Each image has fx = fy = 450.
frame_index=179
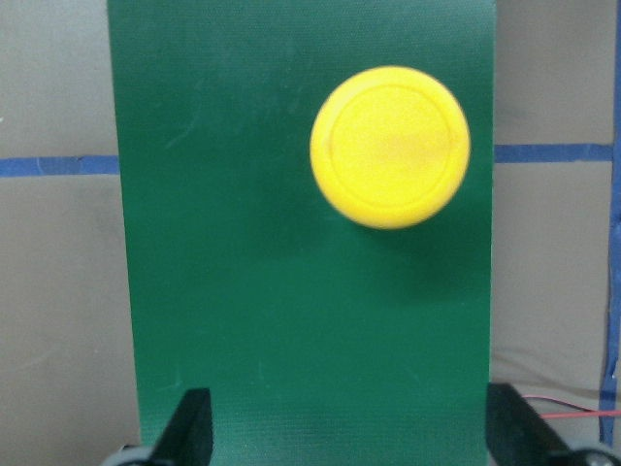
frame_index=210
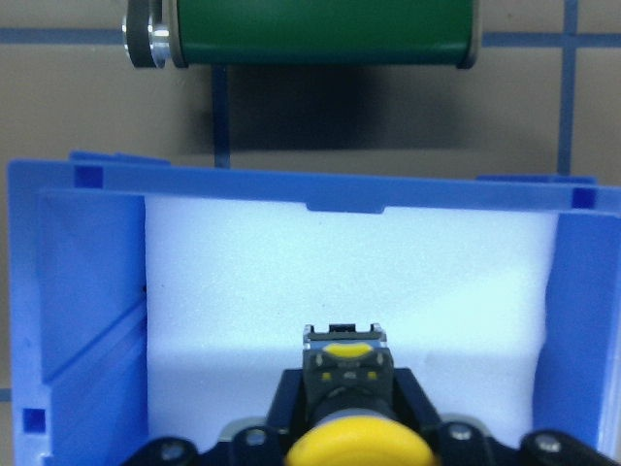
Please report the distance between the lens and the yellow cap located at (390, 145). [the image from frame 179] Looks like 14.0 cm.
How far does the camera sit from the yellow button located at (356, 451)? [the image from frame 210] It's 10.7 cm away.
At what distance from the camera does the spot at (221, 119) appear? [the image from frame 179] I'd say 17.6 cm.
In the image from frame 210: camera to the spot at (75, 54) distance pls 29.0 cm from the camera.
